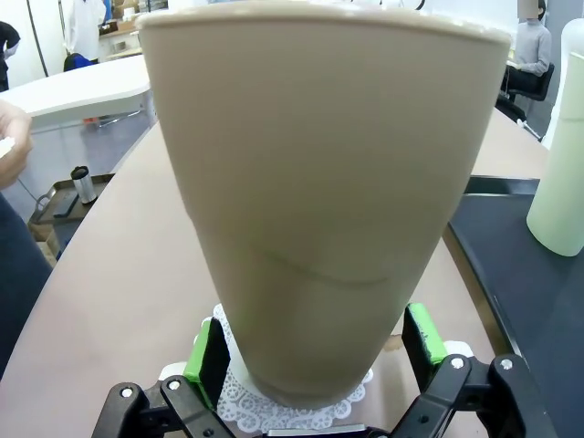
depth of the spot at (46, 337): 6.3 inches
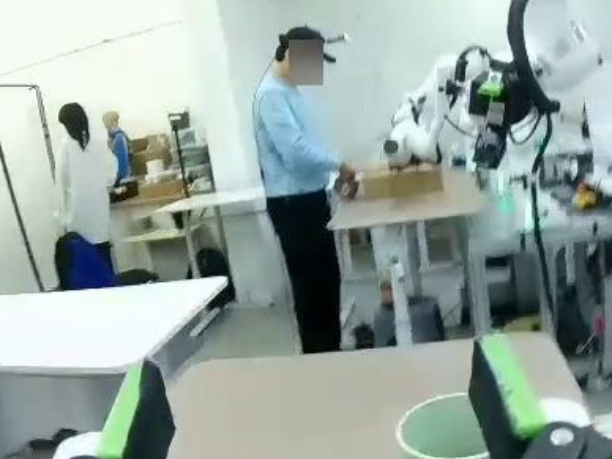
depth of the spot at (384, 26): 194.6 inches
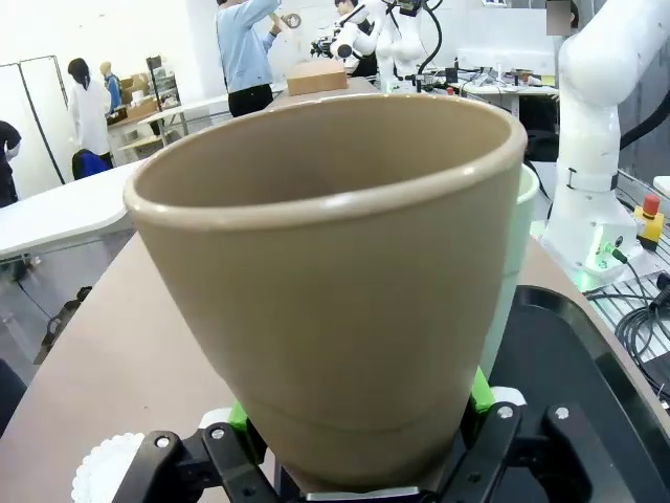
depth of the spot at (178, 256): 2.1 inches
